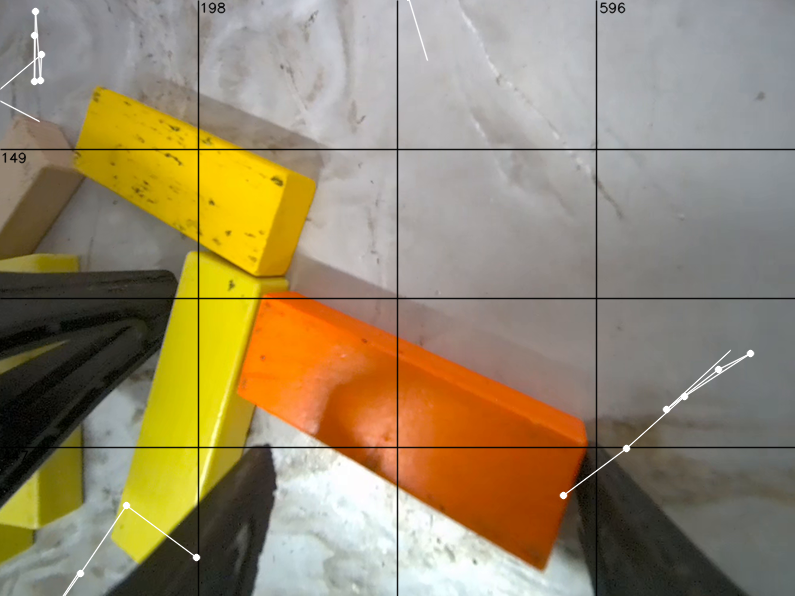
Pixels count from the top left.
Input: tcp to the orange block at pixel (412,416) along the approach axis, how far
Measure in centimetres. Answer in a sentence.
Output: The orange block at pixel (412,416) is 0.7 centimetres ahead.
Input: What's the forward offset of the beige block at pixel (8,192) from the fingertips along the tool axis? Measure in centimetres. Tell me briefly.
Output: About 8.2 centimetres, forward only.
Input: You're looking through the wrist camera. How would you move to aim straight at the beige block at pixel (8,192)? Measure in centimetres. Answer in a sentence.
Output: Move the gripper 16.2 centimetres left and 3.3 centimetres up.
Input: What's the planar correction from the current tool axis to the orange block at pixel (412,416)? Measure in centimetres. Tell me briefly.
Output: Roughly 0.4 centimetres left and 0.8 centimetres up.
